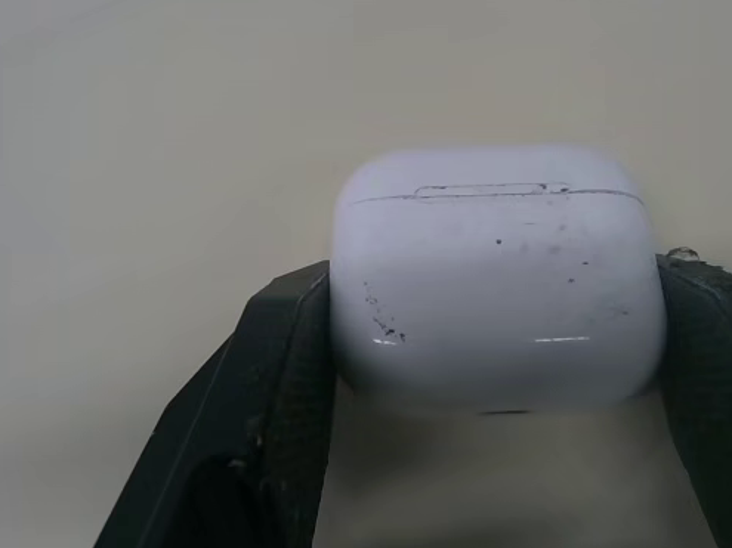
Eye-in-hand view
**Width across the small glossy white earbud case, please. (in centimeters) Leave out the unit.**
4.7

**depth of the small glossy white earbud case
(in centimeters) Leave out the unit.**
7.9

